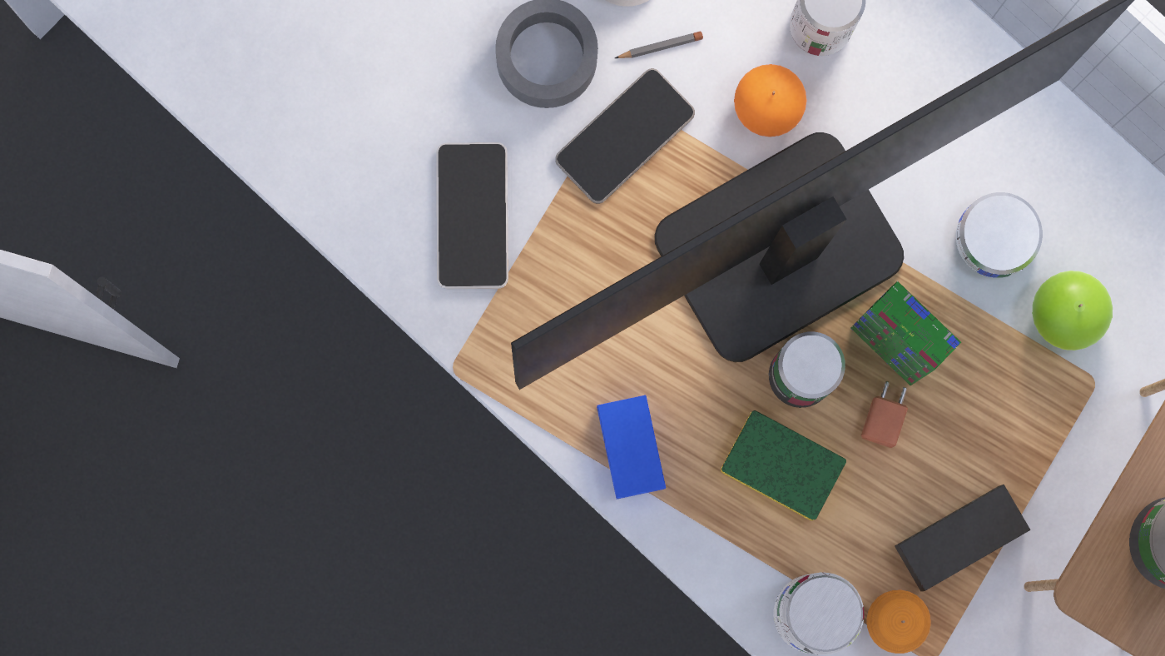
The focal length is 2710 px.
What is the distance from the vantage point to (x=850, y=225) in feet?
9.151

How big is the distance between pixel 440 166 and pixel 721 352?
34.6 cm

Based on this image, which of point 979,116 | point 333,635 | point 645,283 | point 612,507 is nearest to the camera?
point 645,283

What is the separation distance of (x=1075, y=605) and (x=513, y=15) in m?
0.822

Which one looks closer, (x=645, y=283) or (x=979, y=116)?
(x=645, y=283)

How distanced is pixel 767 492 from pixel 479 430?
97.3cm

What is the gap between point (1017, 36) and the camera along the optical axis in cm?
300.2

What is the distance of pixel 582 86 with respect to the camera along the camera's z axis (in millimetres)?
2770

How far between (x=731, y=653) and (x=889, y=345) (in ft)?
3.389

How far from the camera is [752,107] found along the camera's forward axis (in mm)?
2751

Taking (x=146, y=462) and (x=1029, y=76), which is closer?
(x=1029, y=76)

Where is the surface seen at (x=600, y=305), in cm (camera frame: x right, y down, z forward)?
(1.5, -1.9, 230.9)

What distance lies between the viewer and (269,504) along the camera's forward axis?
3.643 m

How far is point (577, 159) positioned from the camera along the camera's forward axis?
2794 millimetres

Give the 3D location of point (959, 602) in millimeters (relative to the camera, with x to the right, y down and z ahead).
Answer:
(384, 279, 2759)

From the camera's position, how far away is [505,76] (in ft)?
9.071

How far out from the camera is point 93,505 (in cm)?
364.0
